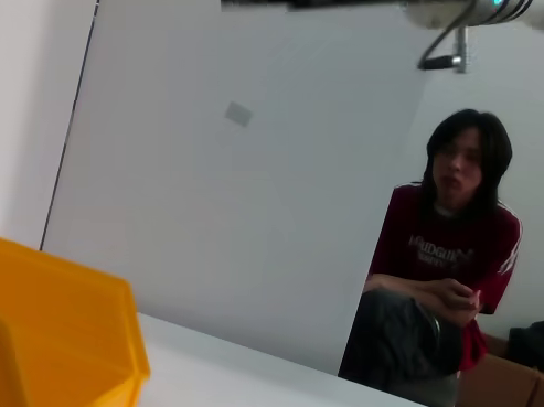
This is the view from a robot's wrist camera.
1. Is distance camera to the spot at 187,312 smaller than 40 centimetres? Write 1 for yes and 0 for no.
0
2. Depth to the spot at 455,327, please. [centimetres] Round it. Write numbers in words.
One hundred ninety-one centimetres
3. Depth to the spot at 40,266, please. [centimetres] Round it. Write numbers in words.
Forty-nine centimetres
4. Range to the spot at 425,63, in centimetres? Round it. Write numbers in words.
Seventy-eight centimetres
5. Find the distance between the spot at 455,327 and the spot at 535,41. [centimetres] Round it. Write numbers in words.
One hundred thirty-four centimetres
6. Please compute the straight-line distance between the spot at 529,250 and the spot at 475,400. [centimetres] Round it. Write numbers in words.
Sixty-seven centimetres
